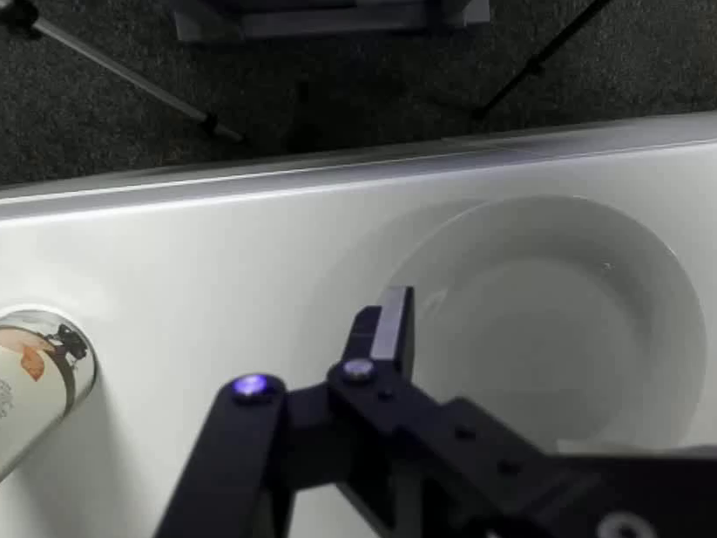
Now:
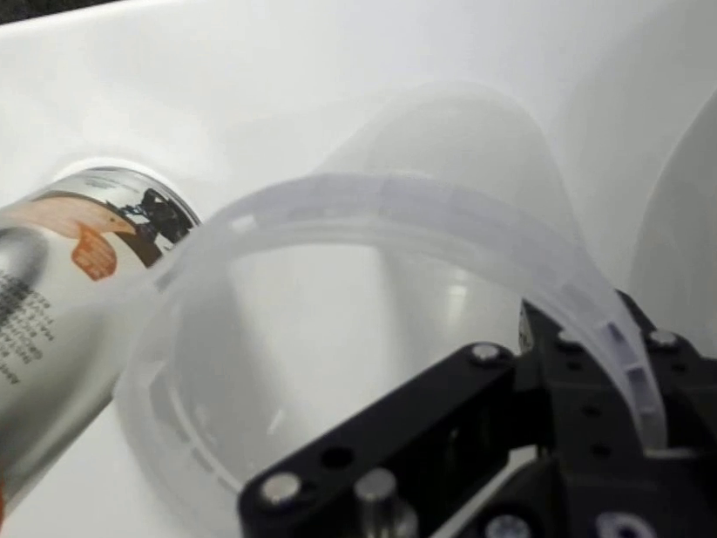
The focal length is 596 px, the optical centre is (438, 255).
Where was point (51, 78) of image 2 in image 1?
[5, 256]
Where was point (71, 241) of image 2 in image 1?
[19, 354]
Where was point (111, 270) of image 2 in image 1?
[42, 372]
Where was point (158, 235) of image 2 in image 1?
[67, 353]
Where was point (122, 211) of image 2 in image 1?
[46, 337]
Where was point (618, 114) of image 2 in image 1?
[350, 287]
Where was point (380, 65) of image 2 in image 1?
[218, 257]
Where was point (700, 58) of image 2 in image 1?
[390, 261]
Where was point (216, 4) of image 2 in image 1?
[122, 221]
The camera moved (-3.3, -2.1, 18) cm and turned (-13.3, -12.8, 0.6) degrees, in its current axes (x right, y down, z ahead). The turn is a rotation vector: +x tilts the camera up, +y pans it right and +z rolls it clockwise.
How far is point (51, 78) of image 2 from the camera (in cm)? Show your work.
In image 1: (5, 256)
Lens distortion: small
With the camera's turn undone = (5, 256) rotated by (13.3, 12.8, -0.6) degrees = (175, 127)
Disparity in x = 175 - 51 = 124 px
Pixels from centre = 175 - 438 = -263 px
Depth = (focal length * move right - pixels from centre * move ahead) / disparity = (596 * (-3.3) - (-263) * 18) / 124 = (-1966.8 - (-4734)) / 124 = 2767.2 / 124 = 22.3 cm
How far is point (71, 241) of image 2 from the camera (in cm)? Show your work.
In image 1: (19, 354)
Lens distortion: small
With the camera's turn undone = (19, 354) rotated by (13.3, 12.8, -0.6) degrees = (197, 214)
Disparity in x = 197 - 71 = 126 px
Pixels from centre = 197 - 438 = -241 px
Depth = (focal length * move right - pixels from centre * move ahead) / disparity = (596 * (-3.3) - (-241) * 18) / 126 = (-1966.8 - (-4338)) / 126 = 2371.2 / 126 = 18.8 cm
